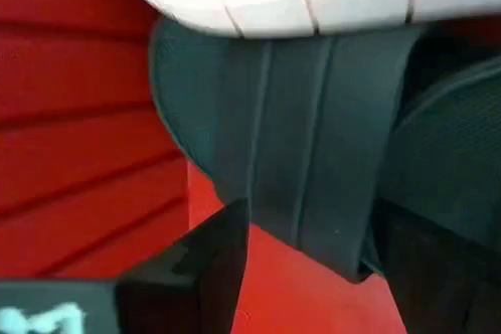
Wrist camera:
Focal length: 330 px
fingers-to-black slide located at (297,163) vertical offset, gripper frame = 1.6 centimetres up
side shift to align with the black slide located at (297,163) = 0.4 centimetres left
